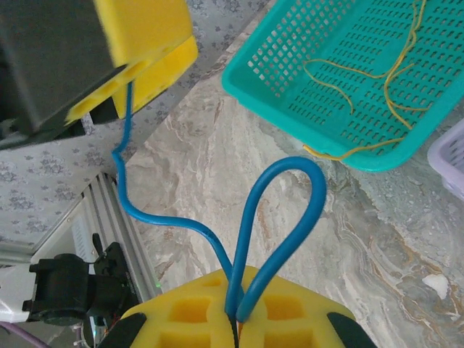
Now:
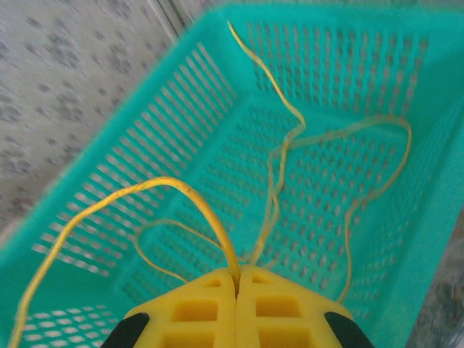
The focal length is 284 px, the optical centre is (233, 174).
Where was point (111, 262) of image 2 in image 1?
[282, 88]
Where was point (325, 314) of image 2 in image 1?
on the gripper
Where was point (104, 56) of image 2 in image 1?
out of view
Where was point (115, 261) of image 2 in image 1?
[284, 88]
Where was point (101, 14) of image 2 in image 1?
out of view
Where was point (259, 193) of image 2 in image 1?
[397, 36]
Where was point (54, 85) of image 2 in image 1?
out of view
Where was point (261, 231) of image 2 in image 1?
[398, 59]
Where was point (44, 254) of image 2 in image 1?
[252, 68]
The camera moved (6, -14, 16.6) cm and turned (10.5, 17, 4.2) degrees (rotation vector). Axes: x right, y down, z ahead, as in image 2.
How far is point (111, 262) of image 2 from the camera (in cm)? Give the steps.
Same point in image 1: (282, 88)
Lens distortion: small
Without the rotation = (282, 88) rotated by (-10.5, -17, -4.2) degrees = (192, 143)
Disparity in y = 143 - 262 = -119 px
Pixels from centre = 143 - 174 = -31 px
Depth = (focal length * move down - pixels from centre * move ahead) / disparity = (284 * (-14) - (-31) * 16.6) / (-119) = (-3976 - (-514.6)) / (-119) = -3461.4 / (-119) = 29.1 cm
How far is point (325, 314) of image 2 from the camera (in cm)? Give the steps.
Same point in image 1: it moves with the camera, so can't triangulate
Depth ~ 6.2 cm
